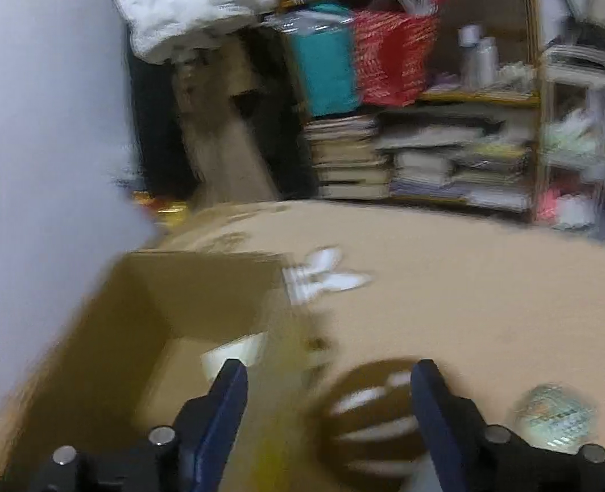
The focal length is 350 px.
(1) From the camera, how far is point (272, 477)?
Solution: 17.5 cm
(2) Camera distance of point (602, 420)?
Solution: 15.6 cm
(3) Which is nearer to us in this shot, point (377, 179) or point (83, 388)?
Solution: point (83, 388)
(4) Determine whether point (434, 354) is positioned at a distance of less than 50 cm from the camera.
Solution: yes
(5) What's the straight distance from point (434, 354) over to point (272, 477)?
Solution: 15.1 cm
